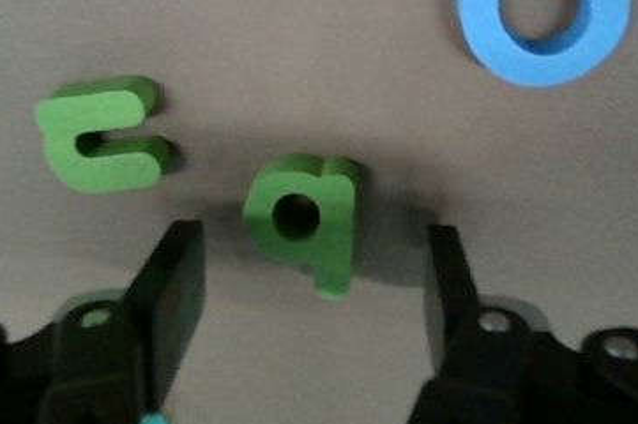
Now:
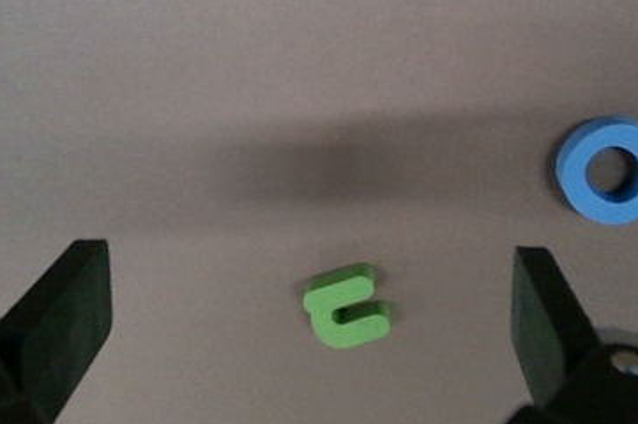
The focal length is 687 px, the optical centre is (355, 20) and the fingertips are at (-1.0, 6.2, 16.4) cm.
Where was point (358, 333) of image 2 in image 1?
[111, 174]
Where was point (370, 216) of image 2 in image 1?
[161, 6]
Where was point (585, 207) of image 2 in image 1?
[491, 55]
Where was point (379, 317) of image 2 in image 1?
[147, 157]
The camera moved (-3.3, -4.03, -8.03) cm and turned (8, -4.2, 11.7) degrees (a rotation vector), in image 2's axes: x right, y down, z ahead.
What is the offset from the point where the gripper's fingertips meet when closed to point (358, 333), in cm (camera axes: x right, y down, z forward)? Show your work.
In image 1: (111, 174)
Lens distortion: small
With the camera's turn undone = (111, 174) rotated by (-8, 4.2, -11.7) degrees = (203, 317)
Parallax in x = 203 − 358 = -155 px
Pixels from centre = 203 − 355 = -152 px
Depth = (focal length × move right − pixels from centre × move ahead) ÷ parallax = (687 × (-3.3) − (-152) × (-8.03)) ÷ (-155) = (-2267.1 − 1220.56) ÷ (-155) = -3487.66 ÷ (-155) = 22.5 cm
Right of the camera = (x − centre x) × depth ÷ focal length = (358 − 355) × 22.5 ÷ 687 = 0.1 cm
Down from the camera = (y − centre y) × depth ÷ focal length = (333 − 20) × 22.5 ÷ 687 = 10.3 cm
From the fingertips = (right, down, depth) − fingertips = (0.1, 10.3, 22.5) − (-1.0, 6.2, 16.4) = (1.1, 4.1, 6.1) cm
If I closed now, would that point be between the fingertips? no
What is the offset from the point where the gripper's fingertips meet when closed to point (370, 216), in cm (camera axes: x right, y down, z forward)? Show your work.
In image 1: (161, 6)
Lens distortion: small
With the camera's turn undone = (161, 6) rotated by (-8, 4.2, -11.7) degrees = (223, 136)
Parallax in x = 223 − 370 = -147 px
Pixels from centre = 223 − 355 = -132 px
Depth = (focal length × move right − pixels from centre × move ahead) ÷ parallax = (687 × (-3.3) − (-132) × (-8.03)) ÷ (-147) = (-2267.1 − 1059.96) ÷ (-147) = -3327.06 ÷ (-147) = 22.6 cm
Right of the camera = (x − centre x) × depth ÷ focal length = (370 − 355) × 22.6 ÷ 687 = 0.5 cm
Down from the camera = (y − centre y) × depth ÷ focal length = (216 − 20) × 22.6 ÷ 687 = 6.4 cm
From the fingertips = (right, down, depth) − fingertips = (0.5, 6.4, 22.6) − (-1.0, 6.2, 16.4) = (1.5, 0.2, 6.2) cm
If I closed now, would that point be between the fingertips? no
